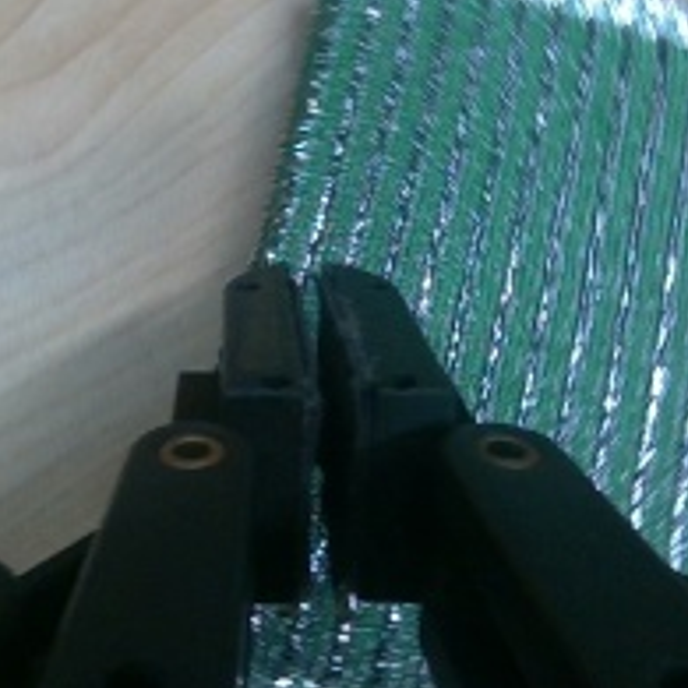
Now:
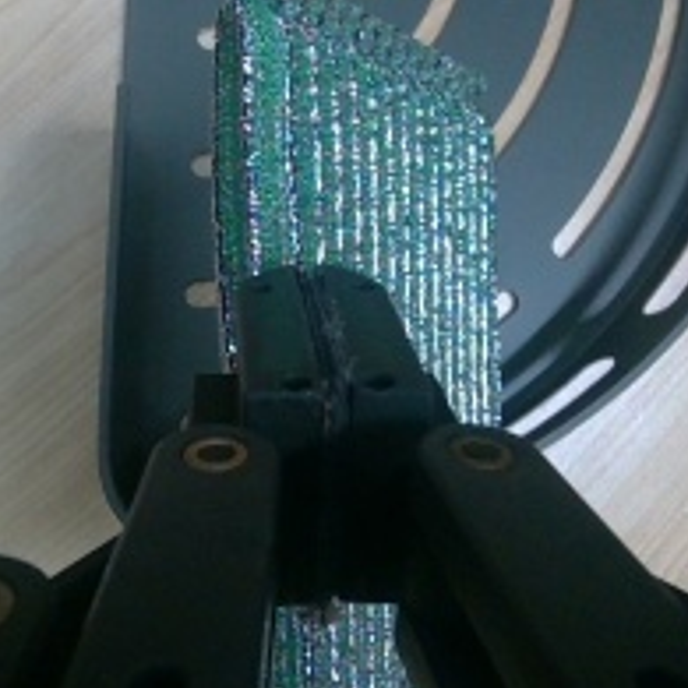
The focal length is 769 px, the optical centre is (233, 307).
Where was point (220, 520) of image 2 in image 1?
on the gripper
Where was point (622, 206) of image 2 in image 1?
out of view
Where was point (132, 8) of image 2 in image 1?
out of view
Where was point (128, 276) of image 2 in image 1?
out of view
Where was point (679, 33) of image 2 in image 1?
out of view
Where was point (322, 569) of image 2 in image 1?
on the gripper
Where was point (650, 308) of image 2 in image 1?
out of view
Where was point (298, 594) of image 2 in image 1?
on the gripper
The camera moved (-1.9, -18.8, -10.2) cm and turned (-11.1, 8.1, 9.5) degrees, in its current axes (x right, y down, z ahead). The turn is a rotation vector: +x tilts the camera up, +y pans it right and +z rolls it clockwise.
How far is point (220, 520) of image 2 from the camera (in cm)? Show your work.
In image 1: it moves with the camera, so can't triangulate
Estimated depth ≈ 6.5 cm
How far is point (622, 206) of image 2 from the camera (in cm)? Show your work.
In image 1: out of view, so can't triangulate
Estimated depth ≈ 25.9 cm
